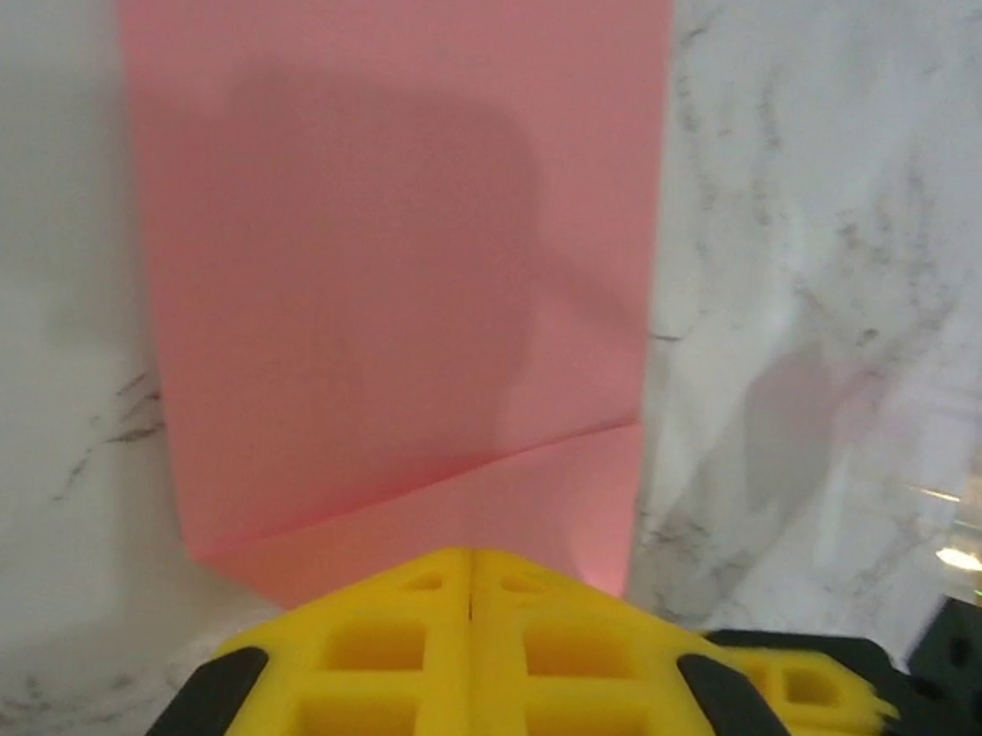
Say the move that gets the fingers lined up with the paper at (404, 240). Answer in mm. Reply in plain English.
Getting the TCP in line with the paper at (404, 240) takes 11mm to the left and 43mm up.
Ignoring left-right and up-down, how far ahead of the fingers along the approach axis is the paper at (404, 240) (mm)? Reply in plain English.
In the gripper's forward direction, the gap from the tips to the paper at (404, 240) measures 28mm.
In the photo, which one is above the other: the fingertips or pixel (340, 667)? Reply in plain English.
The fingertips appear above pixel (340, 667) in the photo.
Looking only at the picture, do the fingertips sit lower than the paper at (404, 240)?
Yes.
